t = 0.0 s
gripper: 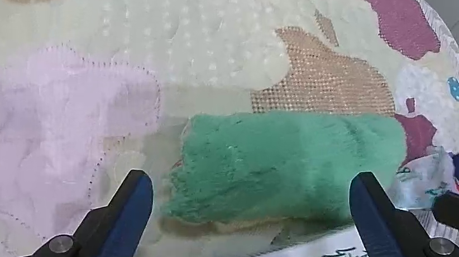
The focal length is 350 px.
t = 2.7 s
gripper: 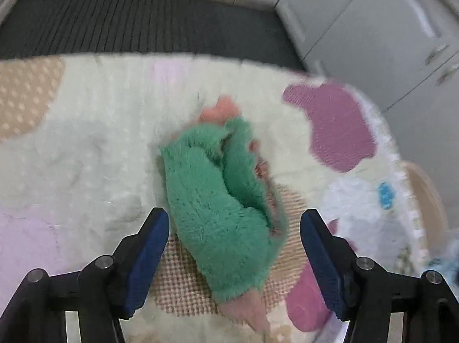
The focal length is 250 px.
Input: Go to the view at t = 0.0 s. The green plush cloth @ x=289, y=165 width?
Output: 0.055 m
